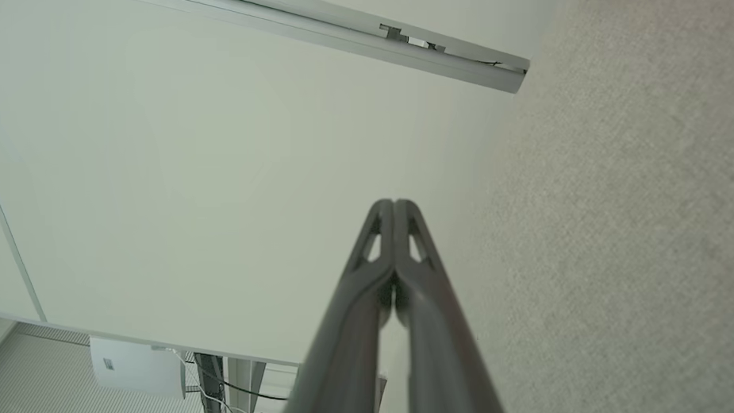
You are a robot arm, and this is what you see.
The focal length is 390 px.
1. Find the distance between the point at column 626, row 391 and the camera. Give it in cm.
17.0 centimeters
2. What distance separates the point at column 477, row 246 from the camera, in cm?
39.0 centimeters
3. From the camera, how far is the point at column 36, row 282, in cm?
114.5 centimeters
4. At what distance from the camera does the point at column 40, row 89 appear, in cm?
76.7 centimeters
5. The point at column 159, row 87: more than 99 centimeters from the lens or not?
No
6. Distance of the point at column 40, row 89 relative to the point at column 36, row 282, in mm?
653 millimeters
